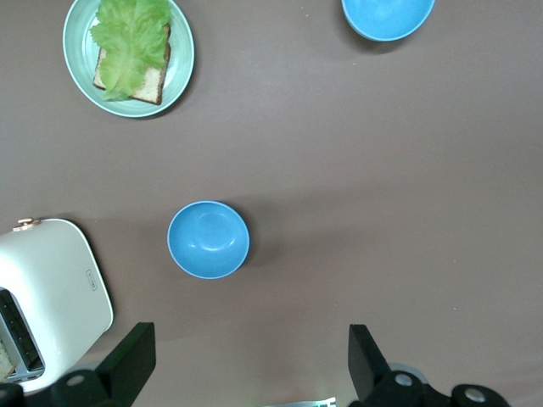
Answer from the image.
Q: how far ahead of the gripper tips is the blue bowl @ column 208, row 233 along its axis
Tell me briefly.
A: Roughly 41.9 cm ahead of the tips.
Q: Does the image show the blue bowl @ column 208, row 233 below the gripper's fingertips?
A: No.
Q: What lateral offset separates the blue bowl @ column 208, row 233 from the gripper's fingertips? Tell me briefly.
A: Maybe 10.7 cm to the left.
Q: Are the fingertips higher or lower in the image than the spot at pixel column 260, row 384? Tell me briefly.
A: The fingertips are higher in the image.
